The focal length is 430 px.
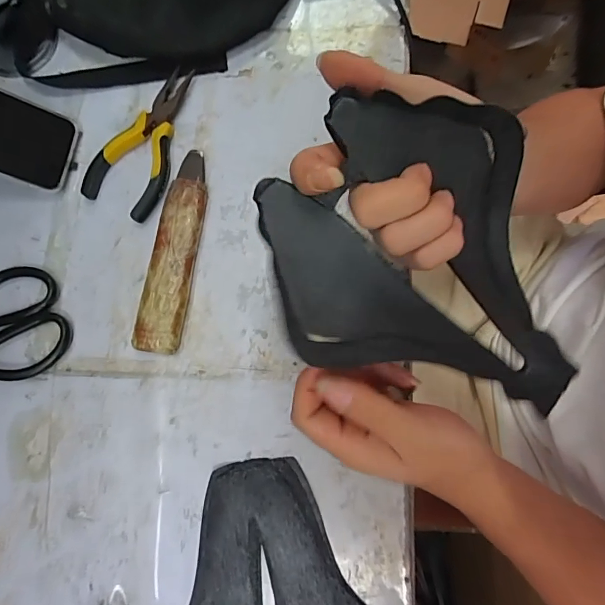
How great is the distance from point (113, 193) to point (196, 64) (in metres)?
0.153

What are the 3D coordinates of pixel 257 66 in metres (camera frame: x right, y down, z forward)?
(-0.046, -0.239, 0.430)

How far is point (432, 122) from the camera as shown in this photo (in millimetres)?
239

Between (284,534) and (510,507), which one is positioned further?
(284,534)

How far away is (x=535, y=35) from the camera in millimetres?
1024

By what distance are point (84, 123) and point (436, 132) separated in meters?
0.353

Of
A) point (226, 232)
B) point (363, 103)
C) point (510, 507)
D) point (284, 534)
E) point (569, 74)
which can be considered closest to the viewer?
point (363, 103)

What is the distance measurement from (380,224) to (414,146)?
55mm

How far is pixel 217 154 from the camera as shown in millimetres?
415

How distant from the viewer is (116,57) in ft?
1.395

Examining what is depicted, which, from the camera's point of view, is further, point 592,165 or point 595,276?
point 595,276

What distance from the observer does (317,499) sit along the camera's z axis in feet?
1.165

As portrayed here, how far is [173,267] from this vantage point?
378mm

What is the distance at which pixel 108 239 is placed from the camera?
402 mm

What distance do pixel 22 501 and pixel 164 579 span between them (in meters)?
0.138

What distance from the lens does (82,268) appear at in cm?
39.6

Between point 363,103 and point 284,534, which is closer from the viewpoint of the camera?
point 363,103

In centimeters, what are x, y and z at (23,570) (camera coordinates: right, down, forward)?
(-23.0, 22.1, 35.2)

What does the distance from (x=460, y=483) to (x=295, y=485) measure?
140 mm

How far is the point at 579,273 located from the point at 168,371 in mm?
411

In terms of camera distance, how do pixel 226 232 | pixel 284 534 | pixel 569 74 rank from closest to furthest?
1. pixel 284 534
2. pixel 226 232
3. pixel 569 74

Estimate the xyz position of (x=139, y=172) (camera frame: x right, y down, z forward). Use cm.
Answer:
(-15.7, -12.6, 41.2)

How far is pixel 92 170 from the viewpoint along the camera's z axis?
15.70 inches
